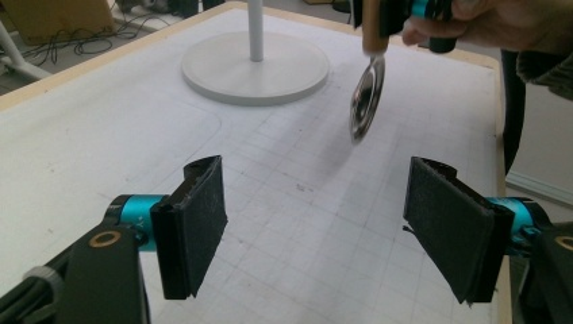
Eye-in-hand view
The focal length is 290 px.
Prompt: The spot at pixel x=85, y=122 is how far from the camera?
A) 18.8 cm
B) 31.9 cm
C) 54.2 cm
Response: B

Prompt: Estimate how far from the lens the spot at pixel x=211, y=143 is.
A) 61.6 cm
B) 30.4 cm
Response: B

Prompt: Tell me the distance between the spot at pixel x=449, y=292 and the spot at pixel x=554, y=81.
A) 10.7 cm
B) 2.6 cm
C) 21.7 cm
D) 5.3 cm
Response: C

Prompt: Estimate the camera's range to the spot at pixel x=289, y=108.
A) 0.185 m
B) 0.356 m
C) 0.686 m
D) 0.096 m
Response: B

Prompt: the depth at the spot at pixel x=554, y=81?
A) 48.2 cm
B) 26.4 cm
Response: B

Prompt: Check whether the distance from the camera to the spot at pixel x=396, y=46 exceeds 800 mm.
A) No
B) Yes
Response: A

